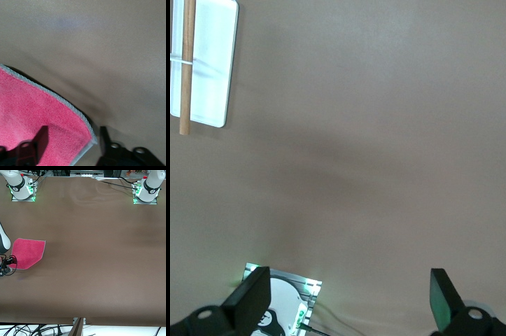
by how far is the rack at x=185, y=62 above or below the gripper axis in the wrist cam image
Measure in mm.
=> up by 207
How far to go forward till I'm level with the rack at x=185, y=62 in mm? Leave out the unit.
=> 268
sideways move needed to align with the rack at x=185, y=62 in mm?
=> left by 273
